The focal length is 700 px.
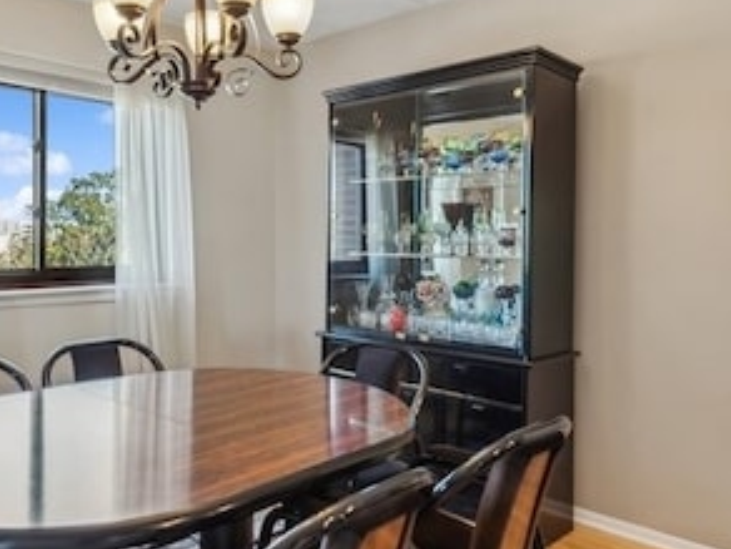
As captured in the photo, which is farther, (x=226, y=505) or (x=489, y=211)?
(x=489, y=211)

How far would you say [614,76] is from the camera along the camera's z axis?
3.23 meters

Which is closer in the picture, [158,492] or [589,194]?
[158,492]

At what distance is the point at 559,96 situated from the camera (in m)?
3.21

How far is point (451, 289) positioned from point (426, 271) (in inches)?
6.6

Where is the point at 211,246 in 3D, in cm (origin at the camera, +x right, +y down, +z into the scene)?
(-94, -17, 414)

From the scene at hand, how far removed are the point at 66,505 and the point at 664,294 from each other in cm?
258

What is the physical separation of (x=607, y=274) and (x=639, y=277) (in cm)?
14

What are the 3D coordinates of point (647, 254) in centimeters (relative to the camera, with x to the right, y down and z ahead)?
(116, -10, 321)

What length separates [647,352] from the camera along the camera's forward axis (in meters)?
3.24

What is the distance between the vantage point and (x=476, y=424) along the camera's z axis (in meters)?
3.35

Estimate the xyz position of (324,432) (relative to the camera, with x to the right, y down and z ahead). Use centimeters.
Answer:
(-13, 42, 196)

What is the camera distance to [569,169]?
10.9 feet

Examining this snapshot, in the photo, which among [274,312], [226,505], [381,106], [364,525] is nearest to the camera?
[364,525]

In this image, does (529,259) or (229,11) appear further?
(529,259)

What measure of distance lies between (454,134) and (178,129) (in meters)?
1.49

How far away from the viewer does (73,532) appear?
1.28 m

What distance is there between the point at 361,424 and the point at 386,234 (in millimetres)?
1923

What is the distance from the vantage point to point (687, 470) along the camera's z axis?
3.17 m

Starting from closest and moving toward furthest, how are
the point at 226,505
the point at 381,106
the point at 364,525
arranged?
the point at 364,525 < the point at 226,505 < the point at 381,106

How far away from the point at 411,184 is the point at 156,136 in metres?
1.40

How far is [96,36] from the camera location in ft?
11.4

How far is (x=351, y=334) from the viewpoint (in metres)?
3.78
